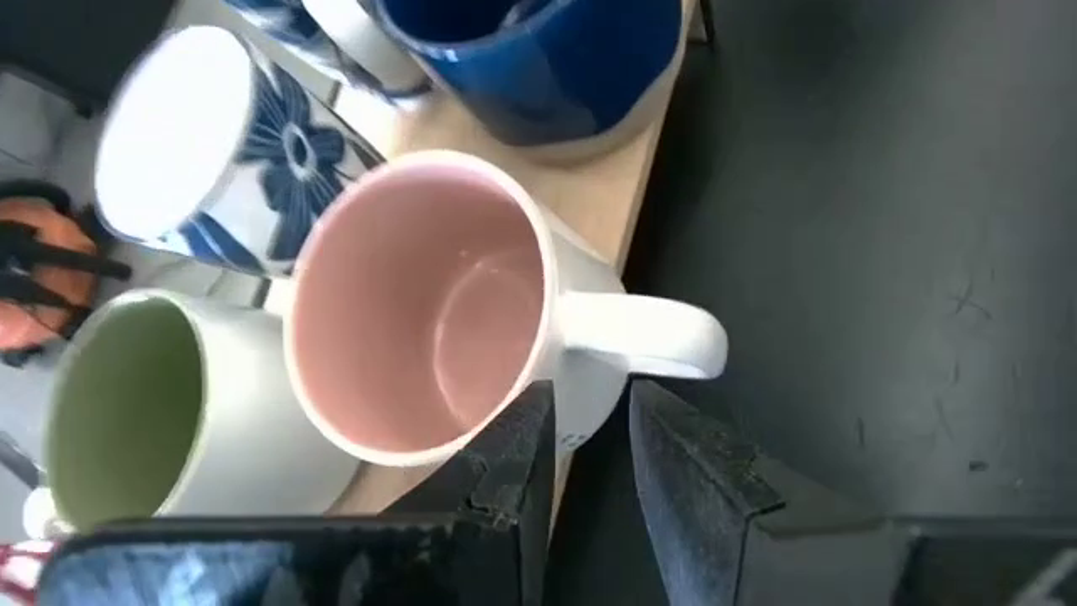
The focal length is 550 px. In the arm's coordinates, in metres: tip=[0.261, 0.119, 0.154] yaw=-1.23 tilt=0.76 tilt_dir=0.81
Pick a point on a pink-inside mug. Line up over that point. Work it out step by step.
Pink-inside mug: pixel (461, 303)
Where the gripper would land: (704, 446)
Offset right in the image: about -0.079 m
Offset up in the image: about 0.053 m
Image right, in the arm's axes = (cos(yaw), sin(yaw)) = (cos(-1.23), sin(-1.23)) = (0.334, -0.942)
Image up, in the arm's axes = (-sin(yaw), cos(yaw)) = (0.942, 0.334)
Move = offset right * image right + offset up * image up = -0.079 * (0.334, -0.942) + 0.053 * (0.942, 0.334) = (0.024, 0.092) m
New position = tip + move = (0.261, 0.119) + (0.024, 0.092) = (0.285, 0.211) m
Distance to move = sqrt(0.024^2 + 0.092^2) = 0.095 m
Lined up before moving (within 0.02 m)? 0.095 >= 0.02, so no
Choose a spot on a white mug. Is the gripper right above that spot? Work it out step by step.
White mug: pixel (180, 436)
Where the gripper would land: (704, 446)
Offset right in the image: about -0.224 m
Offset up in the image: about 0.005 m
Image right, in the arm's axes = (cos(yaw), sin(yaw)) = (cos(-1.23), sin(-1.23)) = (0.334, -0.942)
Image up, in the arm's axes = (-sin(yaw), cos(yaw)) = (0.942, 0.334)
Move = offset right * image right + offset up * image up = -0.224 * (0.334, -0.942) + 0.005 * (0.942, 0.334) = (-0.070, 0.213) m
New position = tip + move = (0.261, 0.119) + (-0.070, 0.213) = (0.191, 0.332) m
Distance to move = sqrt((-0.070)^2 + 0.213^2) = 0.224 m
Lined up (within 0.02 m)? 0.224 >= 0.02, so no
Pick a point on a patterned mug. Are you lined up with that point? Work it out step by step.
Patterned mug: pixel (229, 157)
Where the gripper would land: (704, 446)
Offset right in the image: about -0.120 m
Offset up in the image: about 0.086 m
Image right, in the arm's axes = (cos(yaw), sin(yaw)) = (cos(-1.23), sin(-1.23)) = (0.334, -0.942)
Image up, in the arm's axes = (-sin(yaw), cos(yaw)) = (0.942, 0.334)
Move = offset right * image right + offset up * image up = -0.120 * (0.334, -0.942) + 0.086 * (0.942, 0.334) = (0.041, 0.142) m
New position = tip + move = (0.261, 0.119) + (0.041, 0.142) = (0.302, 0.261) m
Distance to move = sqrt(0.041^2 + 0.142^2) = 0.148 m
Lined up (within 0.02 m)? 0.148 >= 0.02, so no
